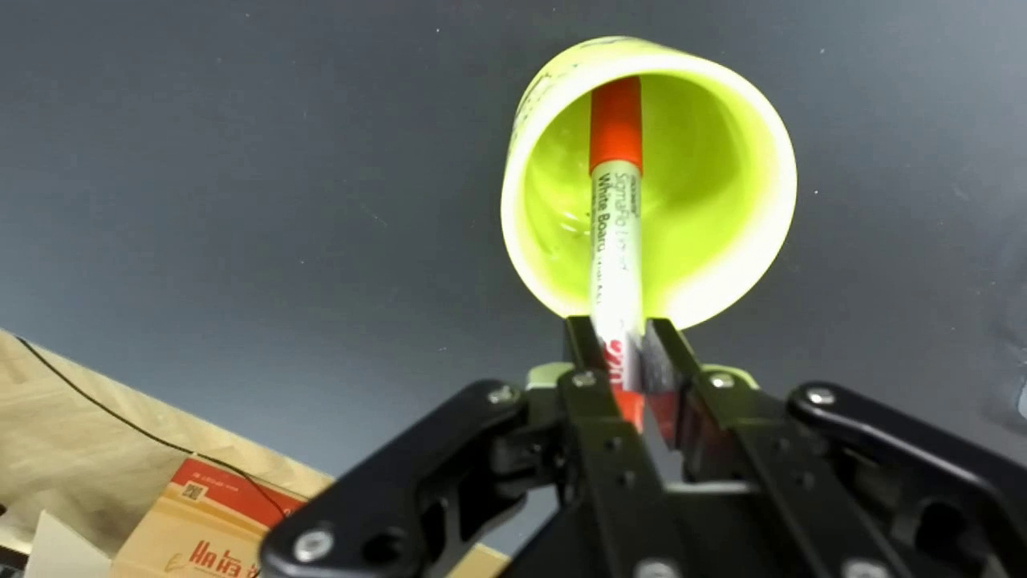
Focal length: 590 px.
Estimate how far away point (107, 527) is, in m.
1.507
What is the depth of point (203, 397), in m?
0.332
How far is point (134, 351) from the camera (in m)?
0.318
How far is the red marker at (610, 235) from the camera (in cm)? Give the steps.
Physical span ≈ 1.5 cm
Endpoints: (591, 235), (640, 235)
Apparent span = 640 - 591 = 49 px
Distance from the camera = focal length × physical span / apparent span = 590 × 1.5 / 49 = 18.1 cm
